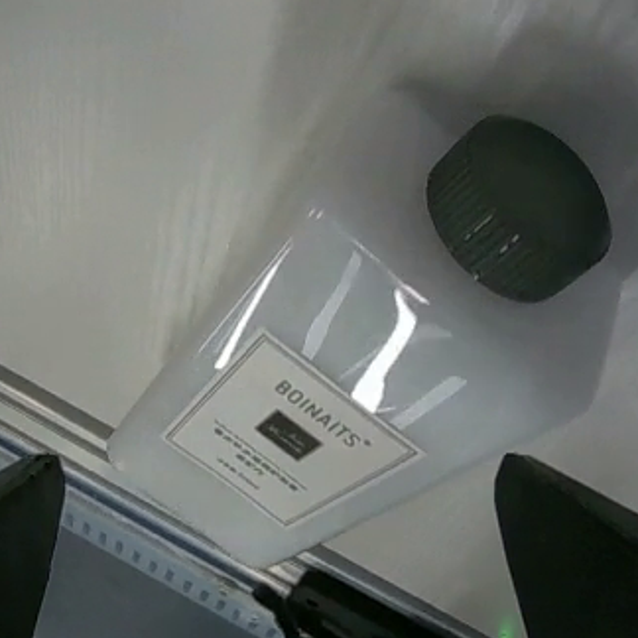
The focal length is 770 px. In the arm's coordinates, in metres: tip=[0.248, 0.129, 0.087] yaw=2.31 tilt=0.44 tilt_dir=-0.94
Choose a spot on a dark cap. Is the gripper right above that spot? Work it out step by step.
Dark cap: at (518, 209)
Going straight down, the gripper lands at: (338, 361)
Offset right in the picture ≈ 0.028 m
Offset up in the picture ≈ 0.042 m
Picture right, in the arm's axes = (cos(yaw), sin(yaw)) = (cos(2.31), sin(2.31)) = (-0.674, 0.739)
Picture up, in the arm's axes = (-sin(yaw), cos(yaw)) = (-0.739, -0.674)
Move = offset right · picture right + offset up · picture up = 0.028 · (-0.674, 0.739) + 0.042 · (-0.739, -0.674) = (-0.050, -0.008) m
New position = tip + move = (0.248, 0.129) + (-0.050, -0.008) = (0.198, 0.121) m
Length of the move = √((-0.050)² + (-0.008)²) = 0.051 m
Lined up (within 0.02 m)? 0.051 ≥ 0.02, so no
